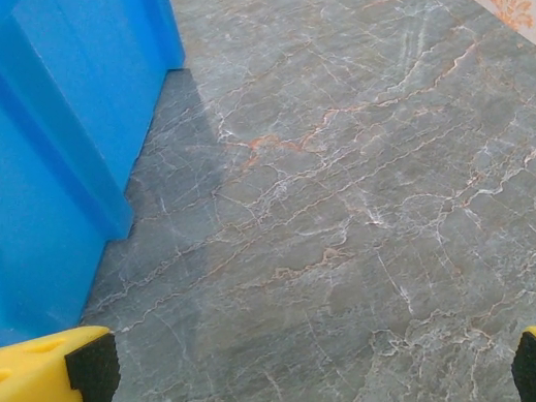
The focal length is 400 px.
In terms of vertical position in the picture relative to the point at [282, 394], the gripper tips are further up.
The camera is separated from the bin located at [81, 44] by 16.6 centimetres.
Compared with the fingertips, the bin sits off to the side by 9.7 centimetres left.
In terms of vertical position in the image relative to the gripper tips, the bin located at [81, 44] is further up.
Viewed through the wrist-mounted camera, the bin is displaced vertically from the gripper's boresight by 5.5 centimetres up.
